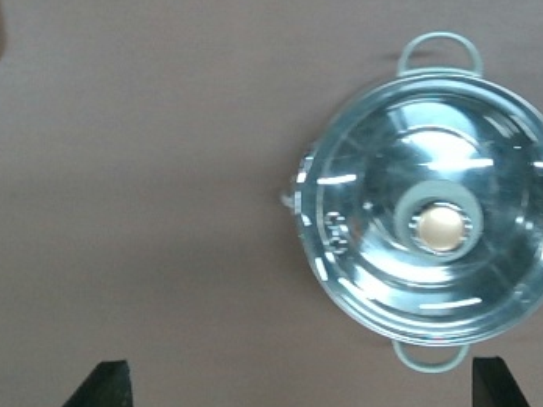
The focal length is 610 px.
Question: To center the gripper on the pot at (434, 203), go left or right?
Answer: Right

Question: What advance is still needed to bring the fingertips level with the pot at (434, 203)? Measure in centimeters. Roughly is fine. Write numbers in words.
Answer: Thirty-two centimetres

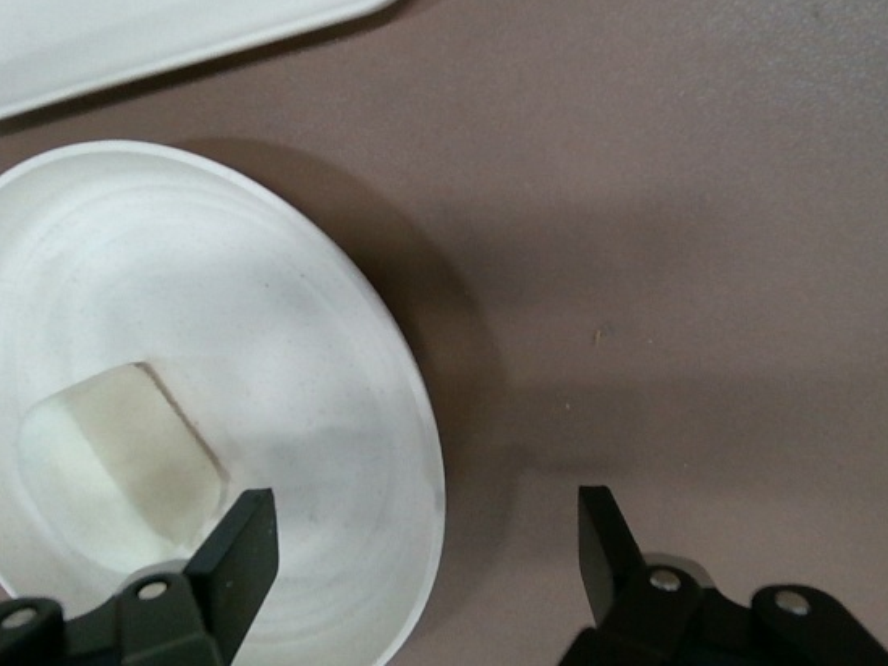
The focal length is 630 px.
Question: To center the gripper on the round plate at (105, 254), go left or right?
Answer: Left

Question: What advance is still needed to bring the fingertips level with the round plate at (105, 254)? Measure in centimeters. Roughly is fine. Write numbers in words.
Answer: Six centimetres

